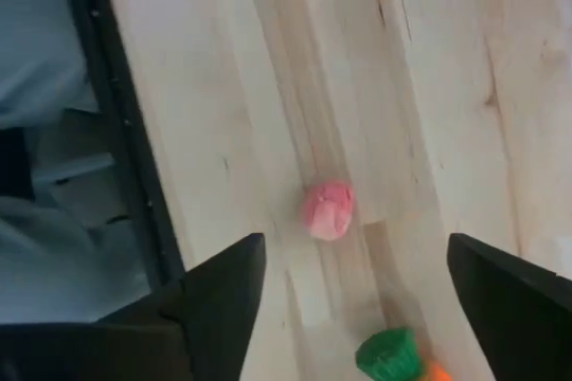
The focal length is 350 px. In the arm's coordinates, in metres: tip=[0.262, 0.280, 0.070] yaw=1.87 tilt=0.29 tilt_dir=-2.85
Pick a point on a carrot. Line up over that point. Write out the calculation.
Carrot: pixel (391, 355)
Going straight down, the gripper lands at: (354, 214)
Offset right in the picture ≈ 0.017 m
Offset up in the picture ≈ -0.063 m
Picture right, in the arm's axes = (cos(yaw), sin(yaw)) = (cos(1.87), sin(1.87)) = (-0.295, 0.956)
Picture up, in the arm's axes = (-sin(yaw), cos(yaw)) = (-0.956, -0.295)
Move = offset right × picture right + offset up × picture up = 0.017 × (-0.295, 0.956) + (-0.063) × (-0.956, -0.295) = (0.055, 0.035) m
New position = tip + move = (0.262, 0.280) + (0.055, 0.035) = (0.317, 0.315) m
Distance to move = √(0.055² + 0.035²) = 0.065 m
Lined up before moving (within 0.02 m)? 0.065 ≥ 0.02, so no
